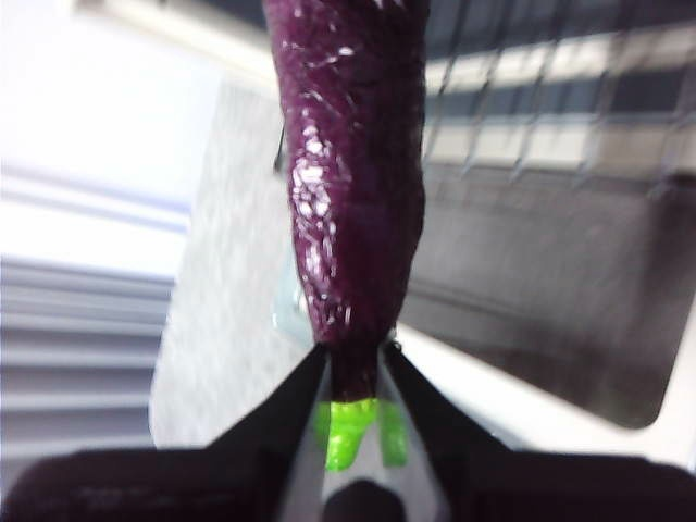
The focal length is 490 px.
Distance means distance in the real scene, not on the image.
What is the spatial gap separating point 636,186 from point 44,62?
1.171 metres

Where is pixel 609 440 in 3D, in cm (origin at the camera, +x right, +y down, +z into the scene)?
(8.6, 6.2, 16.8)

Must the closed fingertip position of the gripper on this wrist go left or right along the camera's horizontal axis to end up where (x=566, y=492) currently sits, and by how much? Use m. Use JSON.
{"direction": "right", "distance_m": 0.023}

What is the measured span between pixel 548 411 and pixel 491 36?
6.09 inches

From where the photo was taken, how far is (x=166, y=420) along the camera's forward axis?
0.630 m

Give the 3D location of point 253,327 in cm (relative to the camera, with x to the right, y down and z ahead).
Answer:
(-10.0, 6.7, 47.9)

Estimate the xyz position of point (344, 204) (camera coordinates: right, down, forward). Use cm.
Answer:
(-0.3, -1.2, 11.0)

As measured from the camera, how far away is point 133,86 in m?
1.120

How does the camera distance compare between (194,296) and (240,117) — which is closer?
(240,117)

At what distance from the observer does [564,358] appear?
0.230m

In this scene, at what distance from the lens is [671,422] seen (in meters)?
0.155

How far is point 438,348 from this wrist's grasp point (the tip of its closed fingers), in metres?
0.109

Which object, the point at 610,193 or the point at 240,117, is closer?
the point at 610,193

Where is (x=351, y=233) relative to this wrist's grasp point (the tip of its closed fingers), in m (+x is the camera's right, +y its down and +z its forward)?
(-0.001, -0.032, -0.022)

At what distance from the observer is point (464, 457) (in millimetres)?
64

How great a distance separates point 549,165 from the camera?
249mm

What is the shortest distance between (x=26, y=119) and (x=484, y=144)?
112.0cm

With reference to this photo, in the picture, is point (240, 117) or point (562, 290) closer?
point (562, 290)

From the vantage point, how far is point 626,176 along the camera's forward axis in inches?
8.60

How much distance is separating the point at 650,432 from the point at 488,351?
107 millimetres

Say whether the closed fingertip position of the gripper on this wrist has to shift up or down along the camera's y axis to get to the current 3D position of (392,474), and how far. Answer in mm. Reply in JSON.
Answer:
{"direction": "down", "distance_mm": 20}

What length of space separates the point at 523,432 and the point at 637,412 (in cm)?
5.2

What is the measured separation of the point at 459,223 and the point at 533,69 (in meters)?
0.103

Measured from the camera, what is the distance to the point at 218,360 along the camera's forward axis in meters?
0.534

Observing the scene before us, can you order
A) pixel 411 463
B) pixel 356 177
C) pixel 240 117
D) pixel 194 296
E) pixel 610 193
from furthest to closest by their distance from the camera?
pixel 194 296 > pixel 240 117 > pixel 610 193 > pixel 356 177 > pixel 411 463

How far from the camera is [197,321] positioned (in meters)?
0.596

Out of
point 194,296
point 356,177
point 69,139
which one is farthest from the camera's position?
point 69,139
